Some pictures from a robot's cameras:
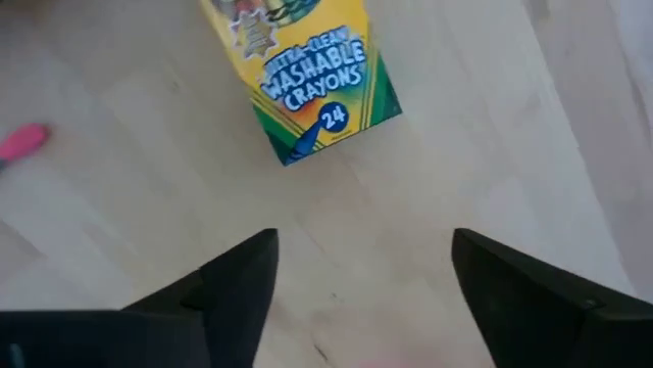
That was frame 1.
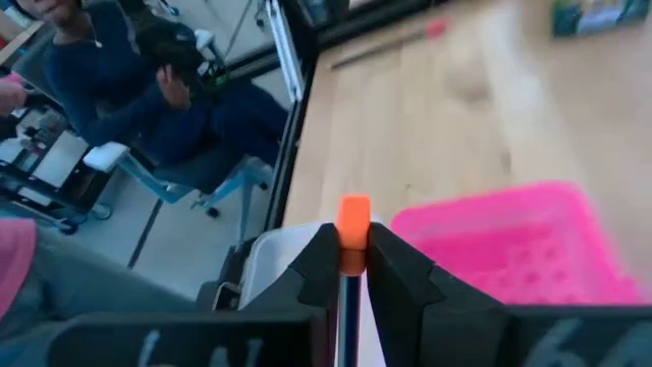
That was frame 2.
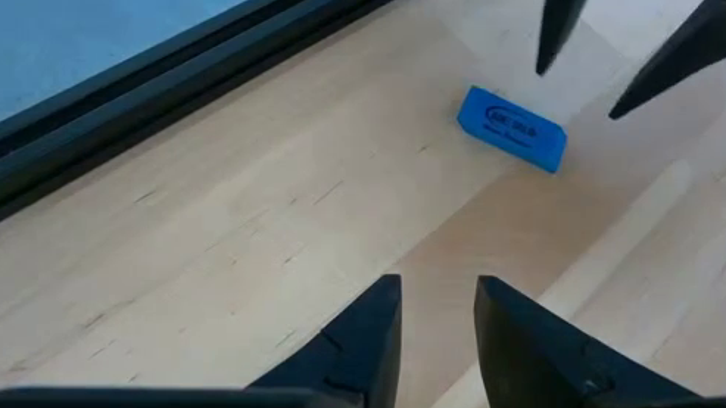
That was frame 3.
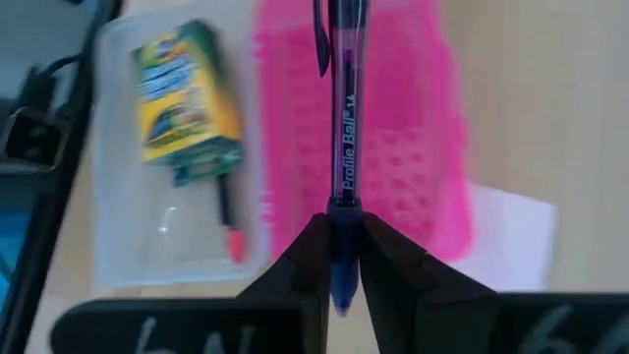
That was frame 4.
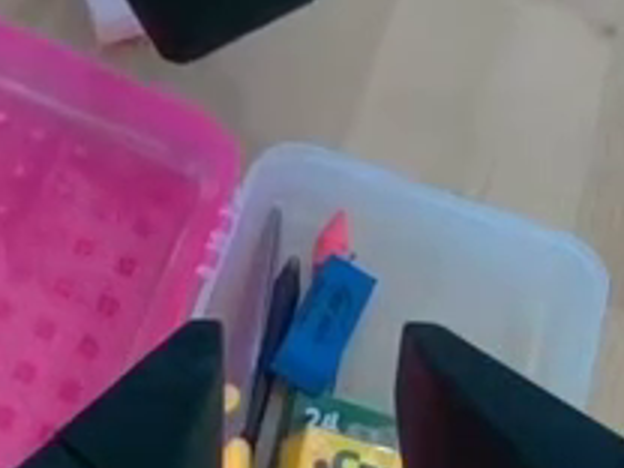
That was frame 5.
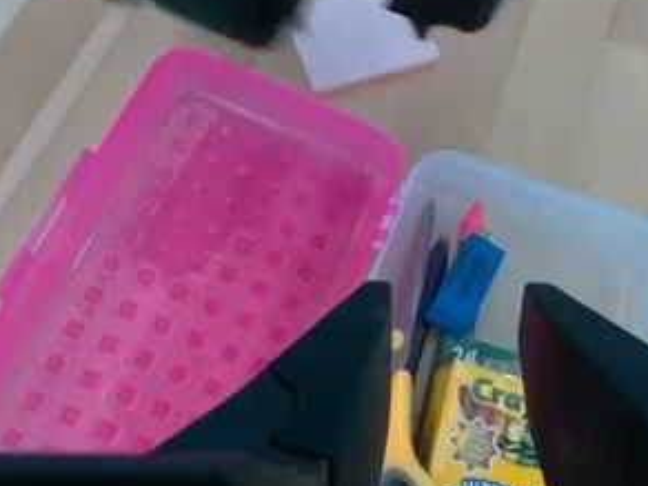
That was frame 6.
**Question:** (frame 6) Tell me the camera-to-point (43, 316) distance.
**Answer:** roughly 33.6 cm

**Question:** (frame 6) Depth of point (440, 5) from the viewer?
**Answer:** roughly 27.3 cm

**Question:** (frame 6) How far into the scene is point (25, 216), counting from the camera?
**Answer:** roughly 38.0 cm

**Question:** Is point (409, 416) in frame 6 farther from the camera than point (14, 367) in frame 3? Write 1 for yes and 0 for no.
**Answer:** 1

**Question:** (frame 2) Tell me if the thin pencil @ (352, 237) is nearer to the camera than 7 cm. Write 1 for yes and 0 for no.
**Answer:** 0

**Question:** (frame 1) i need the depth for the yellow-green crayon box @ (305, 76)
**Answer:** roughly 16.6 cm

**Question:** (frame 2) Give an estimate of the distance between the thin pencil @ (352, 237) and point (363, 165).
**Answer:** roughly 27.4 cm

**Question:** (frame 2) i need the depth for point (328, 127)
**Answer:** roughly 43.3 cm

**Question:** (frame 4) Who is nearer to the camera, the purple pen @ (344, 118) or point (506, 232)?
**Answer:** the purple pen @ (344, 118)

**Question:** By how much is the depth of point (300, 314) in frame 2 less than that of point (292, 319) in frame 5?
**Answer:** 31.0 cm

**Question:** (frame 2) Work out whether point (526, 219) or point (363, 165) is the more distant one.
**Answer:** point (363, 165)

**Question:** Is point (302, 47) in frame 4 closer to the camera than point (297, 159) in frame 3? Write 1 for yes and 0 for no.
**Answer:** 0

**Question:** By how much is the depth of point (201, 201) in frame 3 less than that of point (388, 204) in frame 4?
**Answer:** 5.6 cm

